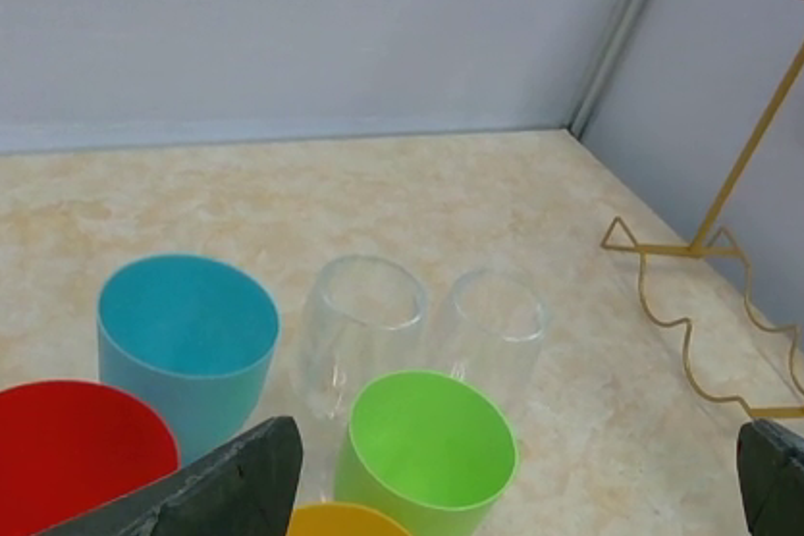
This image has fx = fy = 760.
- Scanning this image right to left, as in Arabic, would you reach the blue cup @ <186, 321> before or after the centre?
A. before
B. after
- B
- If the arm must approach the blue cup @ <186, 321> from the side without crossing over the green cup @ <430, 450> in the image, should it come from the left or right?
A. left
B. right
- A
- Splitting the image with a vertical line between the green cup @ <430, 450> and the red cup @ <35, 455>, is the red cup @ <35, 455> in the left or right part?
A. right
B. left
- B
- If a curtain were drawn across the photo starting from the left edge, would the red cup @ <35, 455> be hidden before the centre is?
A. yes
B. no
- A
